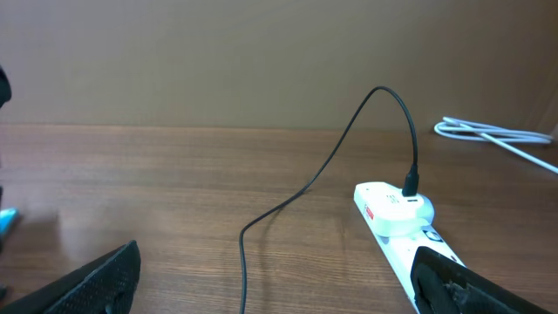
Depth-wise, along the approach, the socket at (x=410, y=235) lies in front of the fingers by 16.3 centimeters.
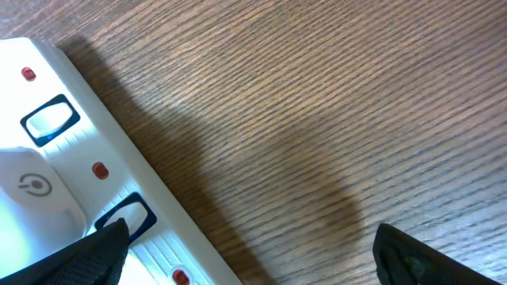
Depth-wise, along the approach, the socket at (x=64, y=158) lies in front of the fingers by 2.3 centimeters.
